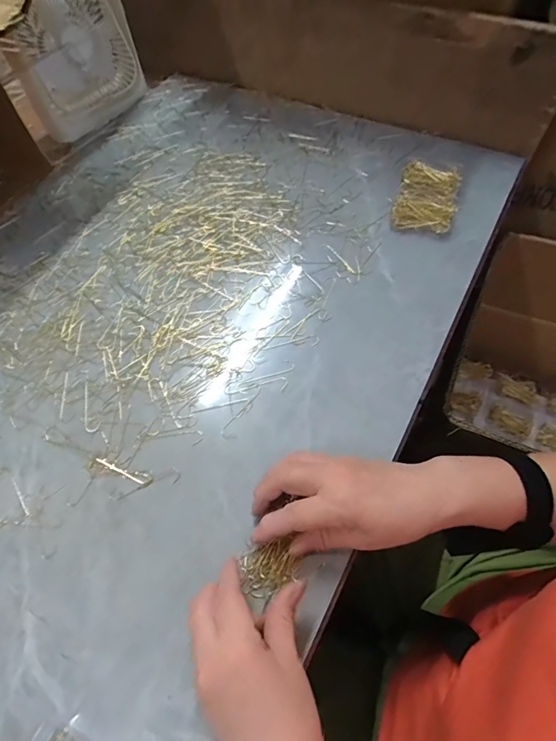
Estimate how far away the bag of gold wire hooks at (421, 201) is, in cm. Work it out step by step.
Edge pixels: (417, 160), (401, 231)
True size ~ 9.0 cm
Size in pixels = sqrt((417 - 401)**2 + (231 - 160)**2) = 73 px
Focal length ~ 420 px
Distance from the camera = focal length * true size / size in pixels = 420 * 9.0 / 73 = 51.8 cm
